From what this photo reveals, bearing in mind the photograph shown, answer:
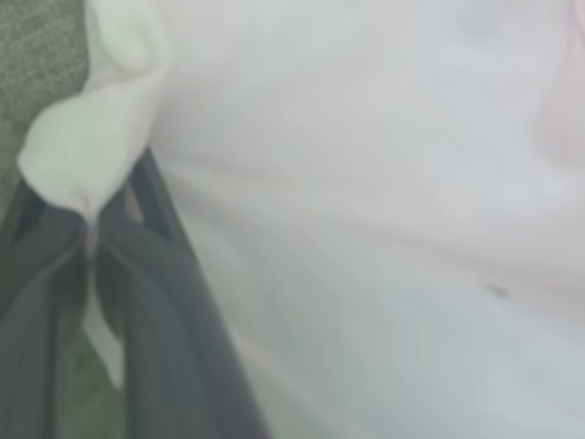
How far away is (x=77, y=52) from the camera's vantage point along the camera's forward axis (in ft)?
0.282

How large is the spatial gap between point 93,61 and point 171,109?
0.013 metres

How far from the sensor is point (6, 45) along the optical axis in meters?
0.082

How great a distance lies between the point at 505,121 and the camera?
115 millimetres

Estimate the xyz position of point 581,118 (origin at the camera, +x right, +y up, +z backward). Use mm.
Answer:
(46, 17, -122)

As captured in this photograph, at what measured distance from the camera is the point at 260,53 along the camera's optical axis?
0.098 meters

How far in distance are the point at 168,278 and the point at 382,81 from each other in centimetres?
4.9

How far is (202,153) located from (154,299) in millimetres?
29

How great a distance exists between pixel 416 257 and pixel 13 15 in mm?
68

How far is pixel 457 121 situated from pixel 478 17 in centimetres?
1.7

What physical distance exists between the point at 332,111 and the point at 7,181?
0.048m

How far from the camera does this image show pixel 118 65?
87 mm

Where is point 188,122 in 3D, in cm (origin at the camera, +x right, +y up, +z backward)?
(-1.4, 1.3, -9.5)

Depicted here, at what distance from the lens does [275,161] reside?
0.101 meters

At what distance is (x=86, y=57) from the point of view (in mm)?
87

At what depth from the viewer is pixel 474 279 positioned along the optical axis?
11.4 centimetres

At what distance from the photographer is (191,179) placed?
0.096 m

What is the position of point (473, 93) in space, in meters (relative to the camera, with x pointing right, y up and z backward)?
(0.027, 0.020, -0.112)
